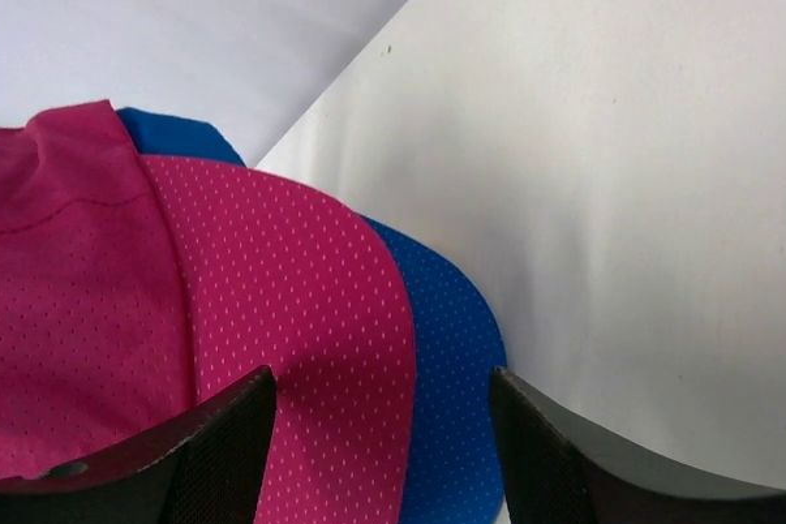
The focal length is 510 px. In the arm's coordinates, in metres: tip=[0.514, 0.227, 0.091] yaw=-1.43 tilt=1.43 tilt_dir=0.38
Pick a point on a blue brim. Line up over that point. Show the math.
Blue brim: at (452, 498)
Spot straight below the gripper: (555, 401)
Error right in the image ≈ -0.037 m
Error up in the image ≈ -0.031 m
Image right, in the arm's axes = (cos(yaw), sin(yaw)) = (cos(-1.43), sin(-1.43)) = (0.140, -0.990)
Image up, in the arm's axes = (-sin(yaw), cos(yaw)) = (0.990, 0.140)
Move = error right * image right + error up * image up = -0.037 * (0.140, -0.990) + (-0.031) * (0.990, 0.140) = (-0.036, 0.032) m
New position = tip + move = (0.514, 0.227) + (-0.036, 0.032) = (0.478, 0.259) m
Length of the move = sqrt((-0.036)^2 + 0.032^2) = 0.048 m
Already lined up (within 0.02 m)? 0.048 >= 0.02, so no
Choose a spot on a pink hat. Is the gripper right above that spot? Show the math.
Pink hat: at (134, 280)
Spot straight below the gripper: (555, 401)
Error right in the image ≈ -0.040 m
Error up in the image ≈ 0.031 m
Image right, in the arm's axes = (cos(yaw), sin(yaw)) = (cos(-1.43), sin(-1.43)) = (0.140, -0.990)
Image up, in the arm's axes = (-sin(yaw), cos(yaw)) = (0.990, 0.140)
Move = error right * image right + error up * image up = -0.040 * (0.140, -0.990) + 0.031 * (0.990, 0.140) = (0.025, 0.044) m
New position = tip + move = (0.514, 0.227) + (0.025, 0.044) = (0.539, 0.271) m
Length of the move = sqrt(0.025^2 + 0.044^2) = 0.051 m
Lined up (within 0.02 m)? 0.051 >= 0.02, so no
